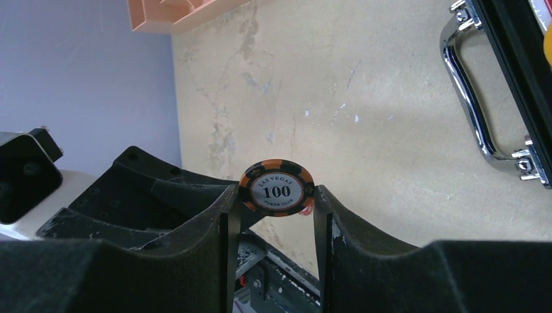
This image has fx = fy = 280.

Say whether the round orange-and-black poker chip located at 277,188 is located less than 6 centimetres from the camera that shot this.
no
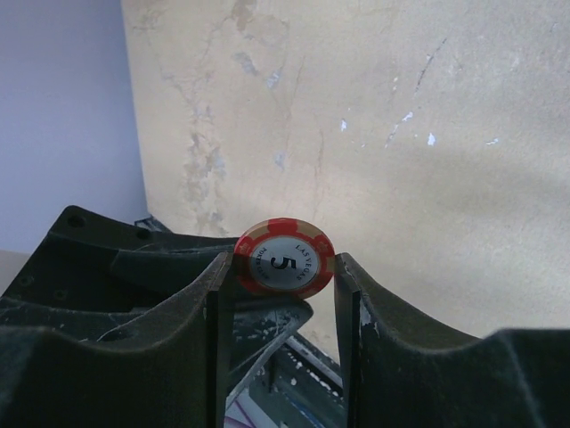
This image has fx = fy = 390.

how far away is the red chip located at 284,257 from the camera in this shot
Maybe 14.2 centimetres.
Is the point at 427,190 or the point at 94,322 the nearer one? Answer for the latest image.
The point at 94,322 sits closer.
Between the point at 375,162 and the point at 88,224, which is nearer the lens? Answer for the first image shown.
That's the point at 88,224.
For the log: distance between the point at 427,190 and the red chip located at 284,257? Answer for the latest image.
Roughly 14.5 centimetres.
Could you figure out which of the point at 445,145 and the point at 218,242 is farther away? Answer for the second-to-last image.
It would be the point at 445,145.
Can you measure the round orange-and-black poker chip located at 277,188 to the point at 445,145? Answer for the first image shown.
I'd say 16.7 centimetres.
